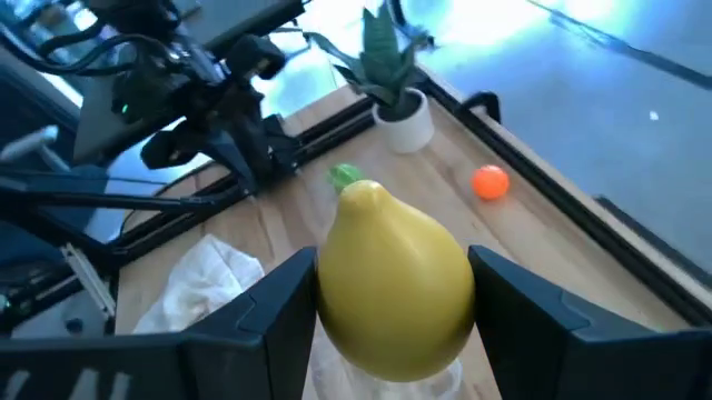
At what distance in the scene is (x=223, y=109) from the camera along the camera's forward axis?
396mm

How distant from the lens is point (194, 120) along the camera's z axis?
37.3 cm

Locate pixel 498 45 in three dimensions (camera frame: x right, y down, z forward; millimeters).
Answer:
(904, -1014, 2316)

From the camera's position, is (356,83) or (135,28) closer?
(135,28)

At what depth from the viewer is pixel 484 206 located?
550mm

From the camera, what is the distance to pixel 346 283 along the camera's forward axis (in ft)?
0.29

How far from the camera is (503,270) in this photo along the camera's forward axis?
86mm

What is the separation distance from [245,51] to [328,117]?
42.2cm

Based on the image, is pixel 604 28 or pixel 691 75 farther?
pixel 604 28

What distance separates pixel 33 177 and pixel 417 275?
743 mm

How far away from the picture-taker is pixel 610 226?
45.6 centimetres

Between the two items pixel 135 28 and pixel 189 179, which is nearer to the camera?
pixel 135 28

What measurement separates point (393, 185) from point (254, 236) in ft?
0.89

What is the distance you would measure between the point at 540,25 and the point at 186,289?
2589mm

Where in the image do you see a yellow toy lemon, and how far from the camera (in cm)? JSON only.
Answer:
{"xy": [392, 281], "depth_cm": 8.5}

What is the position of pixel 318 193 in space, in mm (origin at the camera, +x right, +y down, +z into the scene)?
(-76, -15, 681)

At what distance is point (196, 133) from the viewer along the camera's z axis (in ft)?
1.26

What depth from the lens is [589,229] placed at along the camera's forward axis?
0.47m
